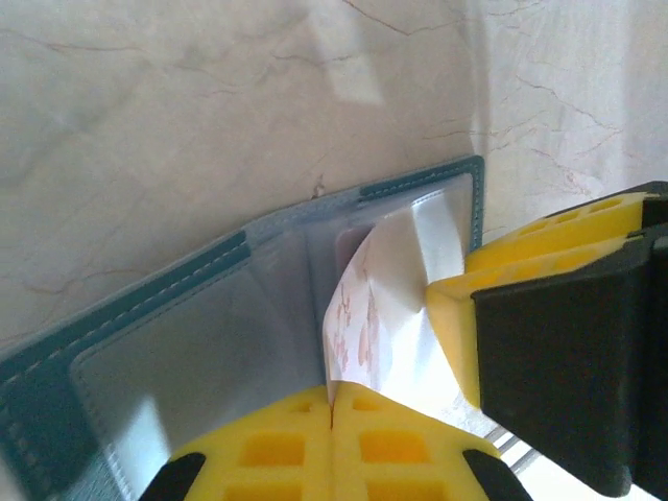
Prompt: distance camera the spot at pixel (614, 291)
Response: 81 mm

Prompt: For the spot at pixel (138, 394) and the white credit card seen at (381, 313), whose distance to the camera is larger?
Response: the white credit card seen at (381, 313)

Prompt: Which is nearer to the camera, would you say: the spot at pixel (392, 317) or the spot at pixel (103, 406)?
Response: the spot at pixel (103, 406)

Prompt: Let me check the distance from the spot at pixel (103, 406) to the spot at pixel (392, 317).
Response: 90 mm

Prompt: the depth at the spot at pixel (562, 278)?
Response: 90 mm

